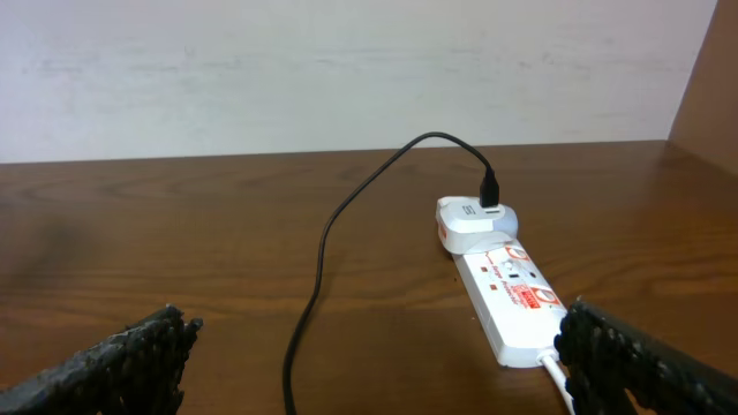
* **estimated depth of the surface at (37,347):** 30.1 centimetres
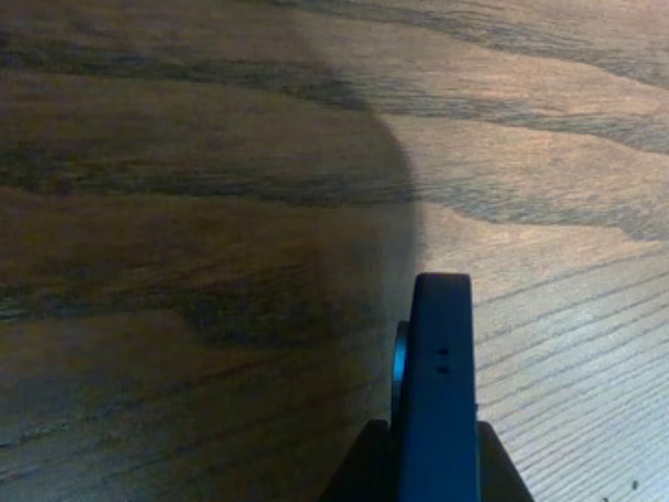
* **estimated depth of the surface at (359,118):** 8.1 centimetres
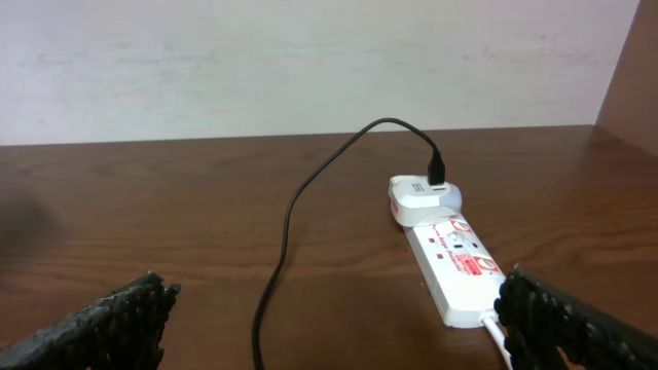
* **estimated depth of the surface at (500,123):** 63.5 centimetres
